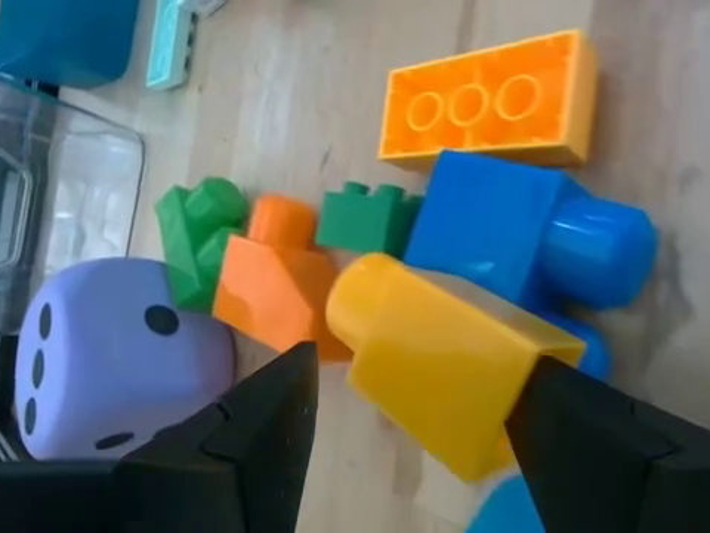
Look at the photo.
Estimate depth: the point at x=413, y=419.
A. 107 mm
B. 281 mm
C. 173 mm
Answer: A
What is the depth value of the point at x=5, y=94?
A. 102 mm
B. 427 mm
C. 209 mm
Answer: B
In three-dimensional space, how far apart are the point at x=413, y=419 and the point at x=604, y=151?
A. 172 mm
B. 100 mm
Answer: B
Less than 90 mm between the lens and the point at x=96, y=289?
A. Yes
B. No
Answer: B
Given the point at x=604, y=151 and the point at x=181, y=74, return the one closer to the camera.
A. the point at x=604, y=151
B. the point at x=181, y=74
Answer: A
Find the distance between the point at x=392, y=507 and the camera.
A. 190 mm
B. 907 mm
C. 415 mm
Answer: A
How far does the point at x=188, y=347 lie from the point of view of this shot?
A. 234 mm
B. 448 mm
Answer: A
What's the as-the-crow-flies distance from the point at x=96, y=289 to the point at x=392, y=507?
A. 479 mm
B. 818 mm
C. 281 mm
D. 164 mm
Answer: D
